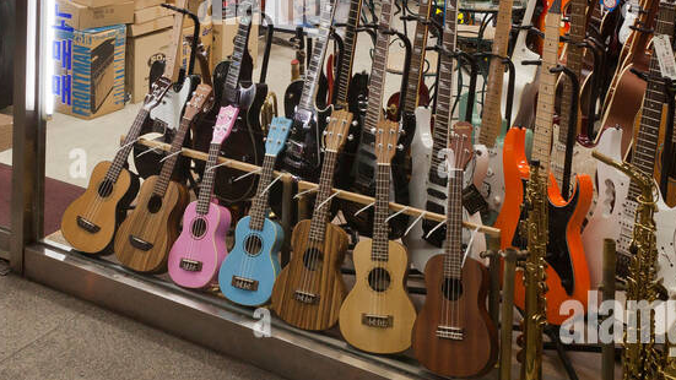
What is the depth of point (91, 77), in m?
3.62
